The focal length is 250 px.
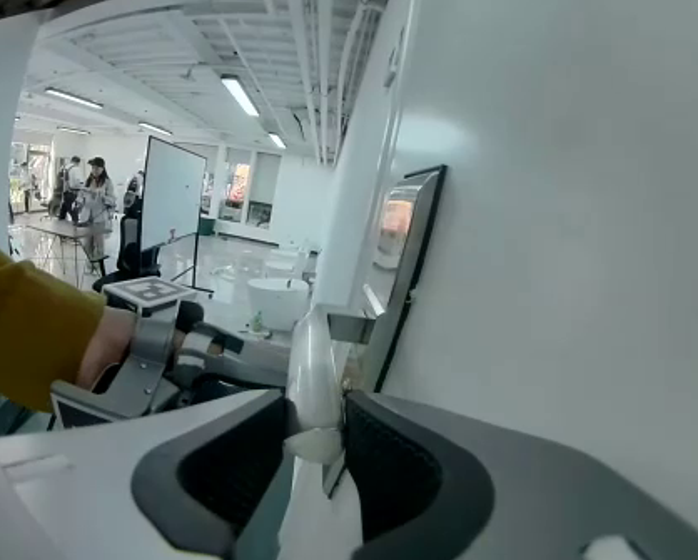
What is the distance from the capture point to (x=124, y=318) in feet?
0.426

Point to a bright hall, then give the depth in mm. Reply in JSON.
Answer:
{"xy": [166, 218], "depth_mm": 1878}

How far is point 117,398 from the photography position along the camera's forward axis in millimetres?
98

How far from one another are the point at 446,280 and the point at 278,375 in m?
0.126

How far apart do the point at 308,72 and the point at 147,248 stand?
79.15 inches

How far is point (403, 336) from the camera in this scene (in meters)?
0.162

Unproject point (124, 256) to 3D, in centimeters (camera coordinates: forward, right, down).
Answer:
(188.0, -214.8, -22.0)

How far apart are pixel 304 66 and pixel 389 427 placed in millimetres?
2394

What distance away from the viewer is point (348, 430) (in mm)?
101

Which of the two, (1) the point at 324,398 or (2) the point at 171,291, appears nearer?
(1) the point at 324,398

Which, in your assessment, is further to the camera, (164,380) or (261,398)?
(164,380)

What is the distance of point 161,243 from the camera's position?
6.172ft

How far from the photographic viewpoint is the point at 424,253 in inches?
6.13

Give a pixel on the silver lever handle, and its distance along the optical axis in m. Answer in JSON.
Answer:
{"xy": [313, 353], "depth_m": 0.130}

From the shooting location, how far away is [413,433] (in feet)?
0.237

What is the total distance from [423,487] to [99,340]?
7.47 inches

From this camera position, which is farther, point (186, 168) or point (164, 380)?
point (186, 168)

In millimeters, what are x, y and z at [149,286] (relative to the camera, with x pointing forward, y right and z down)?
(170, -163, 6)

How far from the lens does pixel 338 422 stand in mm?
101
